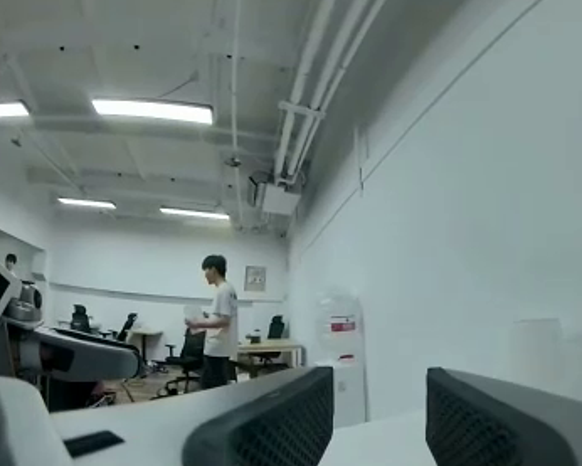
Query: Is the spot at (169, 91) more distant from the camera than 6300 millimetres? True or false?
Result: false
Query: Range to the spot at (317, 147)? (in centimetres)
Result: Maybe 375 centimetres.
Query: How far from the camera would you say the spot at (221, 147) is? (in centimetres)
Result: Close to 377 centimetres.
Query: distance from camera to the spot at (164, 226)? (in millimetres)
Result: About 6054 millimetres from the camera.
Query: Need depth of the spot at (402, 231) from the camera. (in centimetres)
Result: I'd say 123 centimetres.
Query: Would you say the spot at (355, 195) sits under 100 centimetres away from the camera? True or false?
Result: false
